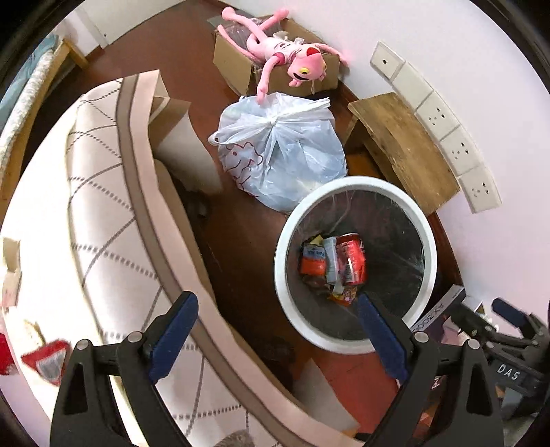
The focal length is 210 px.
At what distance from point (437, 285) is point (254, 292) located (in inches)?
21.82

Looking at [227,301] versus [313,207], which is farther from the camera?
[227,301]

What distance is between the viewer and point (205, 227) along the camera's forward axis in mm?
548

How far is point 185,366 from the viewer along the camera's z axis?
12.3 centimetres

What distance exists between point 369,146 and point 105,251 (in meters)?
0.580

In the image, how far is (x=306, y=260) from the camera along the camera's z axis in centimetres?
47.8

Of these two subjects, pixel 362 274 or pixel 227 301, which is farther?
pixel 227 301

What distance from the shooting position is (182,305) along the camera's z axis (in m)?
0.091

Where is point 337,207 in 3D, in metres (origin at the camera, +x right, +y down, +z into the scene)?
(0.103, -0.043, 0.343)

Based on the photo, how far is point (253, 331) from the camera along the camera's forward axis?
508mm

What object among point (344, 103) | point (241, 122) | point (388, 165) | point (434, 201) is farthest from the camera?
point (344, 103)

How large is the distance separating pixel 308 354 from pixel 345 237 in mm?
330

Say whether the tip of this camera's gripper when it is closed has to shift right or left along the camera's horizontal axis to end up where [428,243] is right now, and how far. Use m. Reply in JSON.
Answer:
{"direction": "right", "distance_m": 0.234}

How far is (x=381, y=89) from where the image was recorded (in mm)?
398

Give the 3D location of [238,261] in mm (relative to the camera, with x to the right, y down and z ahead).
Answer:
(-98, 73, 536)

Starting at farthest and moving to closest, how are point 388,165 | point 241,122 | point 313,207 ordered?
point 388,165 > point 241,122 > point 313,207

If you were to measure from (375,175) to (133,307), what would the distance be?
24.45 inches

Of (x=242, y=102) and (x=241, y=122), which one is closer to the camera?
(x=241, y=122)

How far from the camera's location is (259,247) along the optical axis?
540 mm

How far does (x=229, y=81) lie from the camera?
51.9cm

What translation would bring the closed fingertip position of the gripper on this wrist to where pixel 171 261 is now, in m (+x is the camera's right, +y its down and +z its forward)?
(-0.101, -0.008, 0.055)

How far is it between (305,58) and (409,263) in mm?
464

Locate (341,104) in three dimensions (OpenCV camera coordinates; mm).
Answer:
(207, -410, 559)

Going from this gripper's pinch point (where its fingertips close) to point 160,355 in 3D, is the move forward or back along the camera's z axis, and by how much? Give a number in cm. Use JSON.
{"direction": "back", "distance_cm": 6.8}

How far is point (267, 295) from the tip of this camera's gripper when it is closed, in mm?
413

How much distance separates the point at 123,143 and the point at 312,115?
38.7cm

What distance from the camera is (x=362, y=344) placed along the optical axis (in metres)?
0.249
